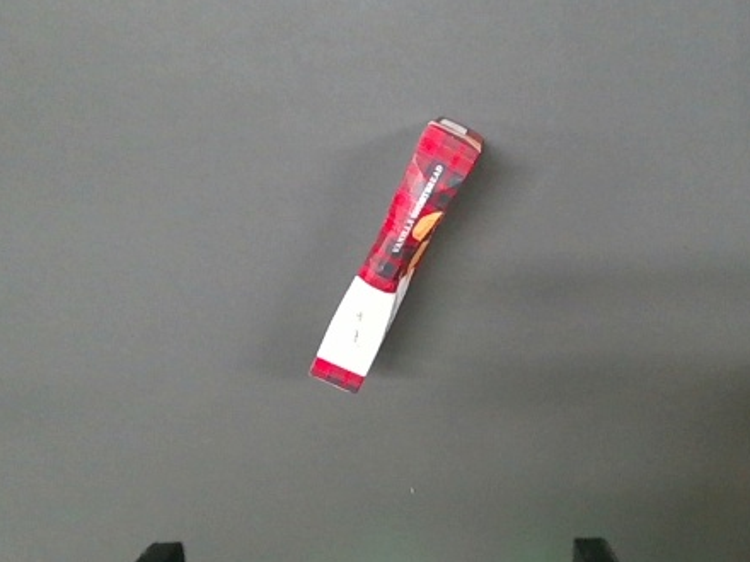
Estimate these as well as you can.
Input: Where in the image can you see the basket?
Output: No basket in view, so I can't say.
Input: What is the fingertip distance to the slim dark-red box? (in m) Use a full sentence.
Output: The gap between the jaw tips and the slim dark-red box is about 0.358 metres.
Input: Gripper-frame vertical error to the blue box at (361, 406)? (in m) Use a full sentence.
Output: I don't see the blue box anywhere in the frame.
